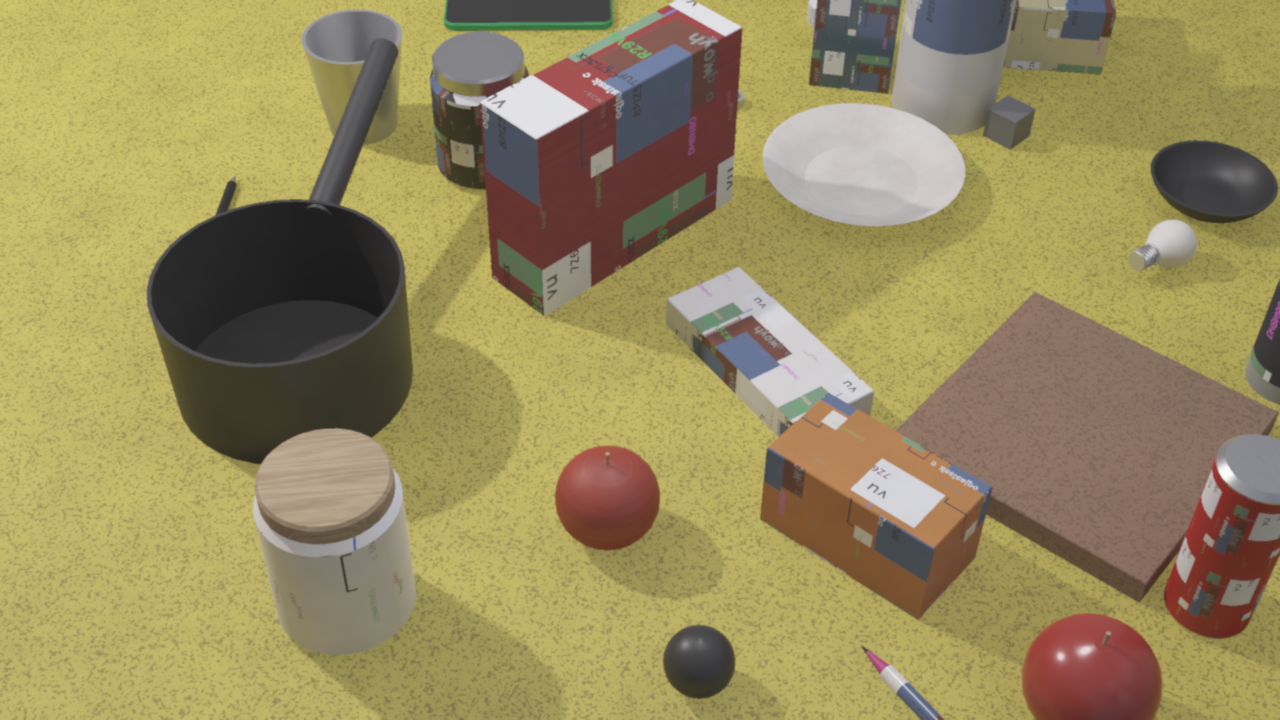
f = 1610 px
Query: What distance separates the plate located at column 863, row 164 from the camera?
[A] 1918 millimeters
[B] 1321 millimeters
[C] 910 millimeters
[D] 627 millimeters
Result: B
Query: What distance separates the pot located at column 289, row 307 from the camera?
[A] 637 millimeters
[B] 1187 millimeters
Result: B
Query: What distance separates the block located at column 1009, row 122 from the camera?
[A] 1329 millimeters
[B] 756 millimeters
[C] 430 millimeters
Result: A
